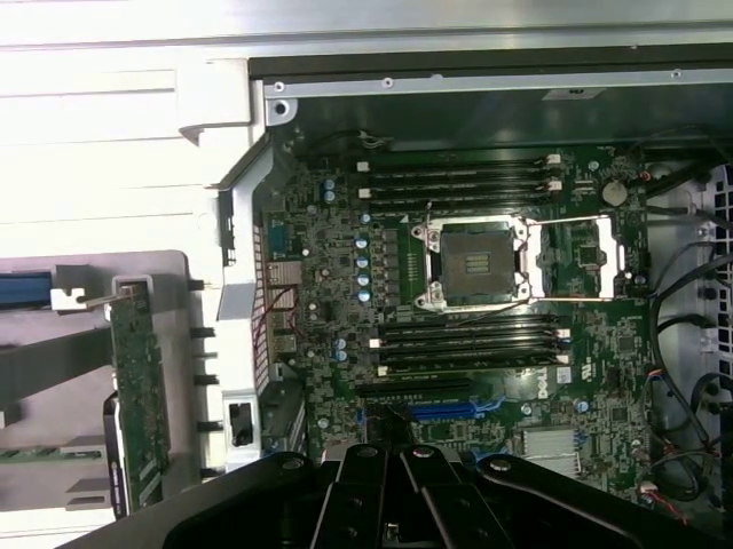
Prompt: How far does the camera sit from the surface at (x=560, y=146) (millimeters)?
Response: It's roughly 358 mm from the lens.

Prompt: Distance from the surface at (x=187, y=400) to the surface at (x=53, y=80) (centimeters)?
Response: Somewhere around 28.6 cm.

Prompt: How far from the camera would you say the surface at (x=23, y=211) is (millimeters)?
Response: Around 369 mm.

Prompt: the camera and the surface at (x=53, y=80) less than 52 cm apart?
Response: yes

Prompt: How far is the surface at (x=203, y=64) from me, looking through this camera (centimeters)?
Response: Estimated at 20.2 cm.

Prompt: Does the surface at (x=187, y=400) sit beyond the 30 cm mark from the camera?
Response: yes

